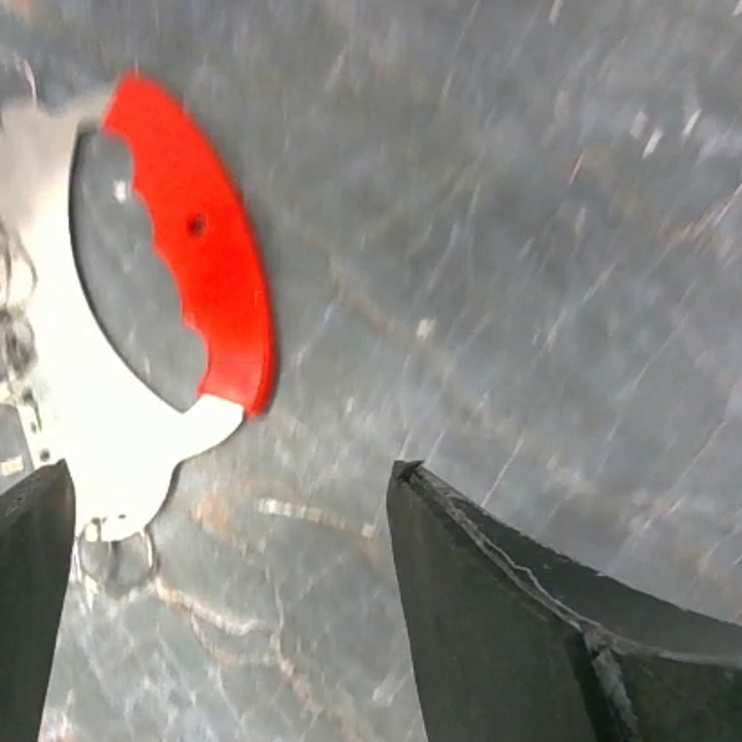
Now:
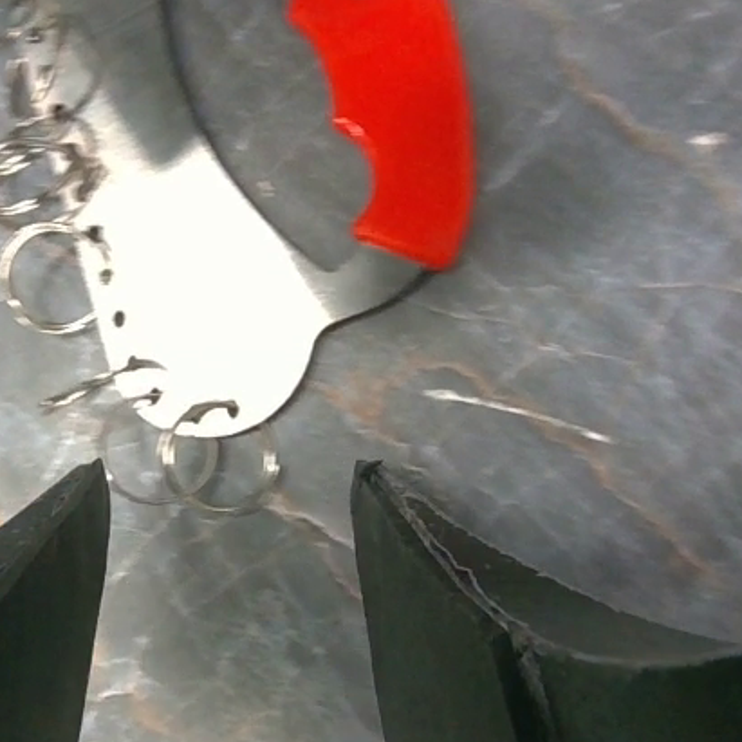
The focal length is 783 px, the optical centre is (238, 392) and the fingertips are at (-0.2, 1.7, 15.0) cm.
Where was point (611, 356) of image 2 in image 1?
[375, 473]
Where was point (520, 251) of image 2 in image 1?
[313, 405]
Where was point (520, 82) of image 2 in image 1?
[308, 292]
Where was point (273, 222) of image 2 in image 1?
[147, 383]
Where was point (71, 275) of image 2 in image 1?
[13, 427]
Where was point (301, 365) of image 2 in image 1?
[167, 485]
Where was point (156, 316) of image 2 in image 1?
[72, 451]
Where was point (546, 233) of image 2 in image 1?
[328, 393]
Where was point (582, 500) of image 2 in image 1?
[361, 577]
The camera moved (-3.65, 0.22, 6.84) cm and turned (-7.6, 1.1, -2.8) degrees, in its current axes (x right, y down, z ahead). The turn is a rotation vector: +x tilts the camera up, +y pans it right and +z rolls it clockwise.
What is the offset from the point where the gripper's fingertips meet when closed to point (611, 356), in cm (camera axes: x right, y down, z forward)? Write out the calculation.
In image 1: (375, 473)
Lens distortion: small
Corrected for the turn = (375, 473) rotated by (7.6, -1.1, 2.8) degrees = (357, 375)
Shift in x = 357 - 611 = -254 px
Pixels from centre = 357 - 238 = 119 px
Depth = (focal length × move right - pixels from centre × move ahead) / shift = (783 × (-3.65) - 119 × 6.84) / (-254) = (-2857.95 - 813.96) / (-254) = -3671.91 / (-254) = 14.5 cm
Right of the camera = (x - centre x) × depth / focal length = (611 - 238) × 14.5 / 783 = 6.9 cm
Down from the camera = (y - centre y) × depth / focal length = (356 - 392) × 14.5 / 783 = -0.7 cm
From the fingertips = (right, down, depth) - fingertips = (6.9, -0.7, 14.5) - (-0.2, 1.7, 15.0) = (7.1, -2.4, -0.5) cm
Is that point where the fingertips would close? no
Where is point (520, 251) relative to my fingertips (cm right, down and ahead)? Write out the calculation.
In image 1: (313, 405)
Lens distortion: small
Corrected for the turn = (313, 405) rotated by (7.6, -1.1, 2.8) degrees = (300, 304)
Shift in x = 300 - 520 = -220 px
Pixels from centre = 300 - 238 = 62 px
Depth = (focal length × move right - pixels from centre × move ahead) / shift = (783 × (-3.65) - 62 × 6.84) / (-220) = (-2857.95 - 424.08) / (-220) = -3282.03 / (-220) = 14.9 cm
Right of the camera = (x - centre x) × depth / focal length = (520 - 238) × 14.9 / 783 = 5.4 cm
Down from the camera = (y - centre y) × depth / focal length = (251 - 392) × 14.9 / 783 = -2.7 cm
From the fingertips = (right, down, depth) - fingertips = (5.4, -2.7, 14.9) - (-0.2, 1.7, 15.0) = (5.6, -4.4, -0.1) cm
Is that point where the fingertips would close? no
